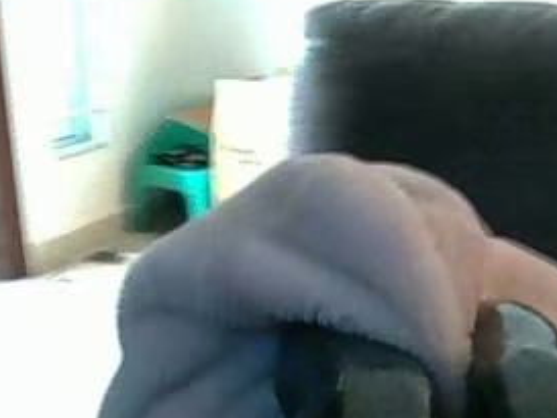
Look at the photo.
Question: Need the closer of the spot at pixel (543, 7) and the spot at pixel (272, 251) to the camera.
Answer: spot at pixel (272, 251)

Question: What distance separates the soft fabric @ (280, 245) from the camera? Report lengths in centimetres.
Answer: 9.4

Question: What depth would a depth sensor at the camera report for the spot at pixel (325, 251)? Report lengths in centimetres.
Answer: 8.9

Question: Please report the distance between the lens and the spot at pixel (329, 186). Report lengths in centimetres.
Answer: 9.1

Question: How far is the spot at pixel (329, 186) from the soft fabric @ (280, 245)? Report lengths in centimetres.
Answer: 0.9

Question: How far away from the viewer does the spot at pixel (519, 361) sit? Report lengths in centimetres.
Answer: 7.2

